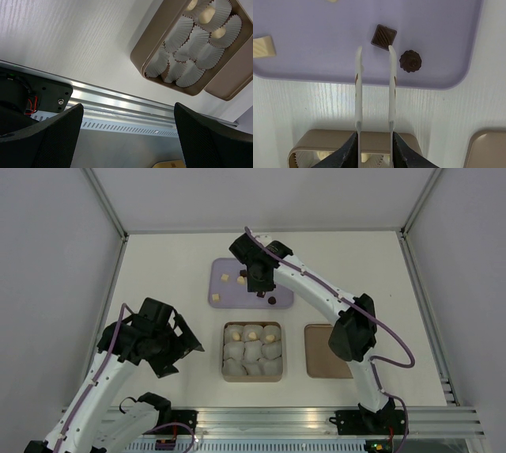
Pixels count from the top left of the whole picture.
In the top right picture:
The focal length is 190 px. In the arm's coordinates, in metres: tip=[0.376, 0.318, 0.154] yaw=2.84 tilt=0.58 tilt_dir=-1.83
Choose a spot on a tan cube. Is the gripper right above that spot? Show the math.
Tan cube: pixel (261, 46)
Going straight down, the gripper lands at: (378, 96)
Gap right in the picture ≈ -0.151 m
Gap up in the picture ≈ 0.071 m
Picture right, in the arm's axes = (cos(yaw), sin(yaw)) = (cos(2.84), sin(2.84)) = (-0.955, 0.297)
Picture up, in the arm's axes = (-sin(yaw), cos(yaw)) = (-0.297, -0.955)
Move = gap right * picture right + gap up * picture up = -0.151 * (-0.955, 0.297) + 0.071 * (-0.297, -0.955) = (0.123, -0.113) m
New position = tip + move = (0.376, 0.318) + (0.123, -0.113) = (0.499, 0.205) m
Distance to move = sqrt(0.123^2 + (-0.113)^2) = 0.167 m
Lined up (within 0.02 m)? 0.167 >= 0.02, so no
